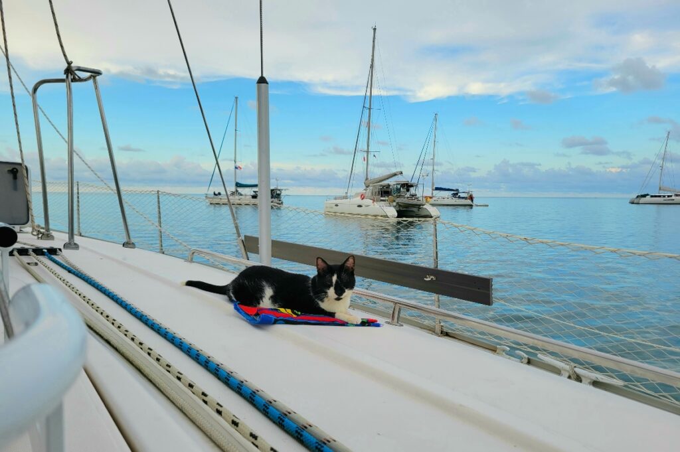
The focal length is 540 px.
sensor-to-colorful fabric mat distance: 5 ft
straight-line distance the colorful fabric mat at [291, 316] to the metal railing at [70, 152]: 6 ft
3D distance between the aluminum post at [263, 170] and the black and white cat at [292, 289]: 2 ft
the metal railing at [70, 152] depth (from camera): 9 ft
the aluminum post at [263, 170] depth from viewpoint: 7 ft
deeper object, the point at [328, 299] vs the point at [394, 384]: the point at [328, 299]
